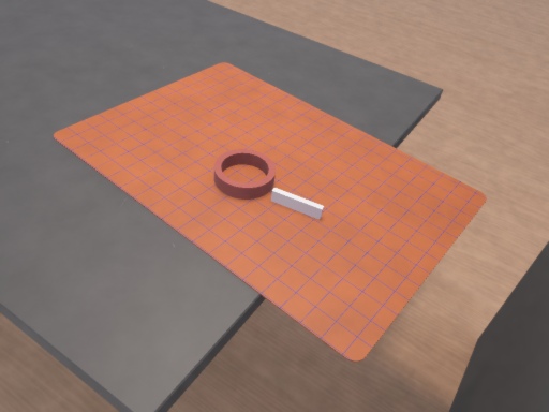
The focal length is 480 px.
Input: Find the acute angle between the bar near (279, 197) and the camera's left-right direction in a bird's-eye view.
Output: 25°
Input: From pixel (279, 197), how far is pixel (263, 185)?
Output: 32 mm
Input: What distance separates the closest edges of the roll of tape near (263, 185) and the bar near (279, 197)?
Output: 13 mm
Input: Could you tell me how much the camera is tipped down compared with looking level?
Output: 43°
